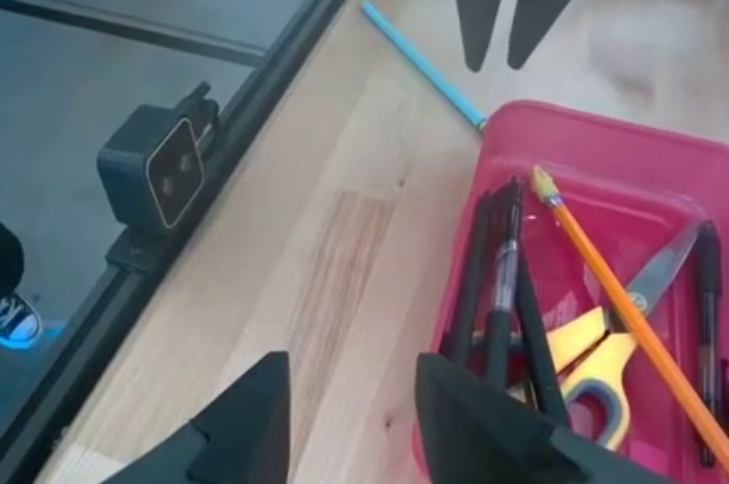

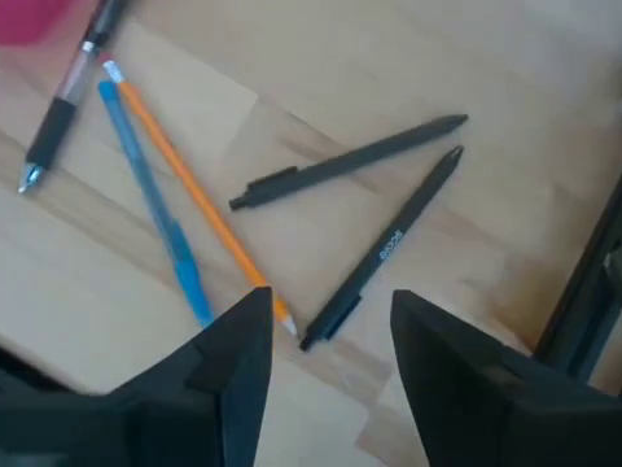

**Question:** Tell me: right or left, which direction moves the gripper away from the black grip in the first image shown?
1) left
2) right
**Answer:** 1)

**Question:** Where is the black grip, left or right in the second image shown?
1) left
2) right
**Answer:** 1)

